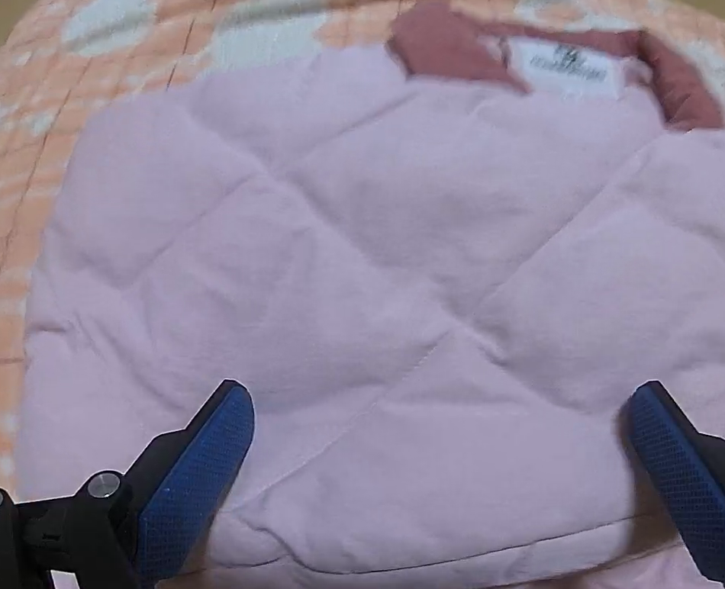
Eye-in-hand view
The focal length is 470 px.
Relative to pixel (160, 181), the dusty-red collar located at (676, 82) is further back by 11 cm.
Relative to the pink quilted jacket located at (409, 265), pixel (469, 61) is further back by 10 cm.
Comparing pixel (583, 342) and pixel (53, 130), the more distant object is pixel (53, 130).
The distance between the lens and pixel (484, 229) is 13 cm.
The real-world distance between the dusty-red collar located at (676, 82) and the pink quilted jacket located at (409, 265) is approximately 28 cm.
Along the camera's viewing axis, pixel (124, 294) is 13 cm out.
